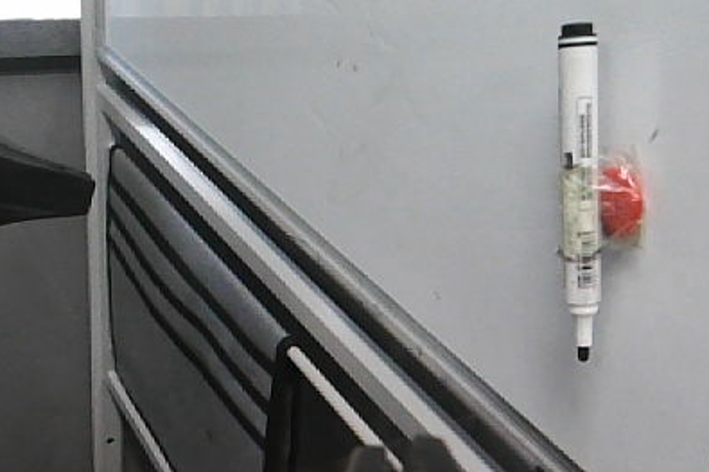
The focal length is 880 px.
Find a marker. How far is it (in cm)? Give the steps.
Pixel: (575, 40)
Edges: (577, 24), (583, 361)
Size in the image = √((583 - 577)² + (361 - 24)²) = 337 px
Physical size ≈ 13.8 cm
Distance = focal length × physical size / size in the image = 880 × 13.8 / 337 = 36.0 cm
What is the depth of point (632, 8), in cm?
33.7
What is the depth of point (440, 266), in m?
0.470
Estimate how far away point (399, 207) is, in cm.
49.4
